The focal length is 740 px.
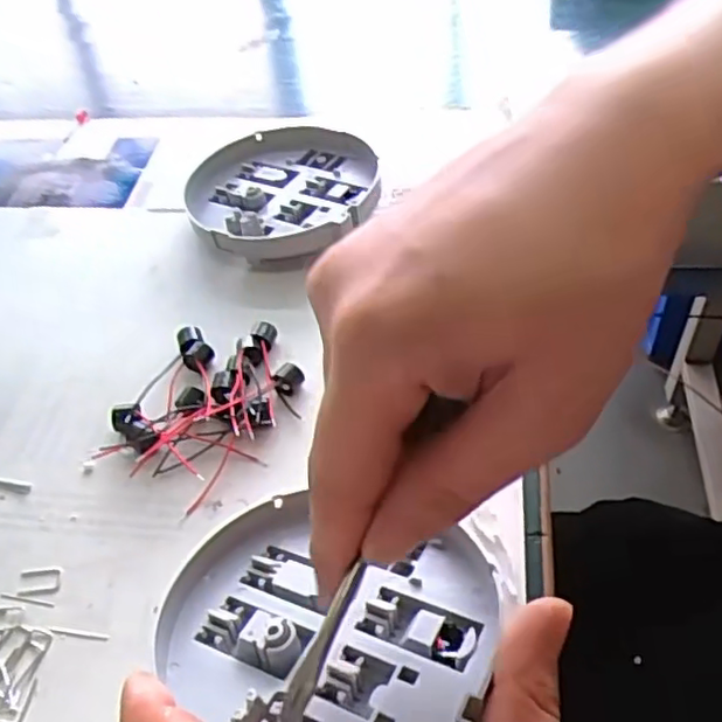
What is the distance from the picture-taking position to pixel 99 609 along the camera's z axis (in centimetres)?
26.4

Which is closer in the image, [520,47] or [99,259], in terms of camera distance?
[99,259]

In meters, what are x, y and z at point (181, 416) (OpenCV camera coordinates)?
(-0.074, 0.023, 0.307)

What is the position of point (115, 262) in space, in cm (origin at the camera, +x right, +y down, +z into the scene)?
(-14.4, -5.8, 43.5)

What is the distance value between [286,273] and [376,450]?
213 mm

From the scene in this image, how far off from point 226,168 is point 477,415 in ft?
0.949

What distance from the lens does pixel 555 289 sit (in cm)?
16.5

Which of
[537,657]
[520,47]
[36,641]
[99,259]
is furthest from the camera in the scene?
[520,47]

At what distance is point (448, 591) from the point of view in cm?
24.1

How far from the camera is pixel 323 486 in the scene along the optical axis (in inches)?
7.40

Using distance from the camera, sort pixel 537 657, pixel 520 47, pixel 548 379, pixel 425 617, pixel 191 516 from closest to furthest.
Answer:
pixel 548 379, pixel 537 657, pixel 425 617, pixel 191 516, pixel 520 47

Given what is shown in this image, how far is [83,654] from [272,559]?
0.234ft

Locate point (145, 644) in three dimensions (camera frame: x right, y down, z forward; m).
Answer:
(-0.074, 0.097, 0.254)

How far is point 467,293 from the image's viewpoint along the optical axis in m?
0.167

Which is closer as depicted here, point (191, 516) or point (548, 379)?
point (548, 379)

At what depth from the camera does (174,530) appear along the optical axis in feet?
0.933

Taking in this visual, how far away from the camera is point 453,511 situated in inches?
7.47

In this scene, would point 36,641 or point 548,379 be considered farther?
point 36,641

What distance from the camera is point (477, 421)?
18.1 cm

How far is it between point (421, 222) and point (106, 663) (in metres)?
0.183

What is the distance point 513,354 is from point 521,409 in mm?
15

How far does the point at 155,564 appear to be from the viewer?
27.5 centimetres

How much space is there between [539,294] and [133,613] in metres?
0.186
